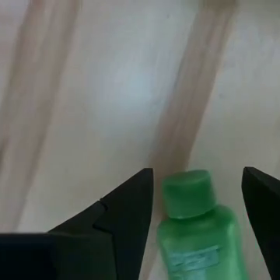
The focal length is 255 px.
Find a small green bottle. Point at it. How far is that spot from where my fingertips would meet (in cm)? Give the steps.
Where the fingertips would meet: at (203, 181), depth ≈ 10.9 cm
Small green bottle: at (195, 225), depth ≈ 10.7 cm
Forward = object depth - fingertip depth = 10.7 - 10.9 = -0.2 cm
Right of the fingertips ≈ -0.4 cm
Down from the fingertips ≈ 1.8 cm
Straight-line distance = √(forward² + right² + down²) = √((-0.2)² + (-0.4)² + 1.8²) = 1.9 cm
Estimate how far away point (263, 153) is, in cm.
12.8
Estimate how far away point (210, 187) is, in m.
0.114
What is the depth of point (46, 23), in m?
0.123
